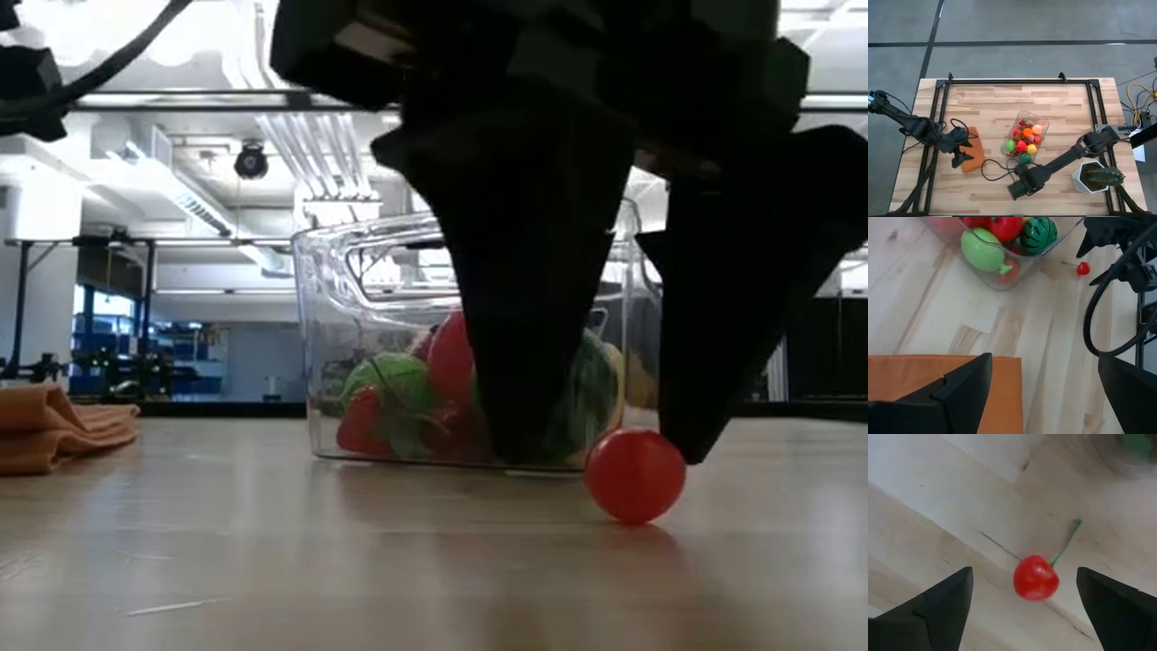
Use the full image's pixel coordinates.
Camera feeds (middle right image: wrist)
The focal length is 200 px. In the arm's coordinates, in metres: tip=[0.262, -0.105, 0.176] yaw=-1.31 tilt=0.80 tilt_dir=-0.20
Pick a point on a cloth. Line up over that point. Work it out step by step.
Cloth: at (888, 377)
Where the gripper would land: (982, 383)
Error right in the picture ≈ -0.107 m
Error up in the picture ≈ 0.003 m
Picture right, in the arm's axes = (cos(yaw), sin(yaw)) = (cos(-1.31), sin(-1.31)) = (0.258, -0.966)
Picture up, in the arm's axes = (-sin(yaw), cos(yaw)) = (0.966, 0.258)
Move = error right × picture right + error up × picture up = -0.107 × (0.258, -0.966) + 0.003 × (0.966, 0.258) = (-0.025, 0.104) m
Target = tip + move = (0.262, -0.105) + (-0.025, 0.104) = (0.237, -0.001) m
Length of the move = √((-0.025)² + 0.104²) = 0.107 m
Already lined up (within 0.02 m)? 0.107 ≥ 0.02, so no
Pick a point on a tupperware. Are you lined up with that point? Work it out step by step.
Tupperware: at (1009, 274)
Where the gripper would land: (982, 383)
Error right in the picture ≈ 0.019 m
Error up in the picture ≈ 0.153 m
Picture right, in the arm's axes = (cos(yaw), sin(yaw)) = (cos(-1.31), sin(-1.31)) = (0.258, -0.966)
Picture up, in the arm's axes = (-sin(yaw), cos(yaw)) = (0.966, 0.258)
Move = error right × picture right + error up × picture up = 0.019 × (0.258, -0.966) + 0.153 × (0.966, 0.258) = (0.153, 0.021) m
Target = tip + move = (0.262, -0.105) + (0.153, 0.021) = (0.415, -0.084) m
Length of the move = √(0.153² + 0.021²) = 0.154 m
Lined up (within 0.02 m)? 0.154 ≥ 0.02, so no
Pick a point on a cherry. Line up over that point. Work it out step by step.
Cherry: at (1083, 268)
Where the gripper would land: (982, 383)
Error right in the picture ≈ 0.164 m
Error up in the picture ≈ 0.208 m
Picture right, in the arm's axes = (cos(yaw), sin(yaw)) = (cos(-1.31), sin(-1.31)) = (0.258, -0.966)
Picture up, in the arm's axes = (-sin(yaw), cos(yaw)) = (0.966, 0.258)
Move = error right × picture right + error up × picture up = 0.164 × (0.258, -0.966) + 0.208 × (0.966, 0.258) = (0.243, -0.105) m
Target = tip + move = (0.262, -0.105) + (0.243, -0.105) = (0.505, -0.210) m
Length of the move = √(0.243² + (-0.105)²) = 0.265 m
Already lined up (within 0.02 m)? 0.265 ≥ 0.02, so no
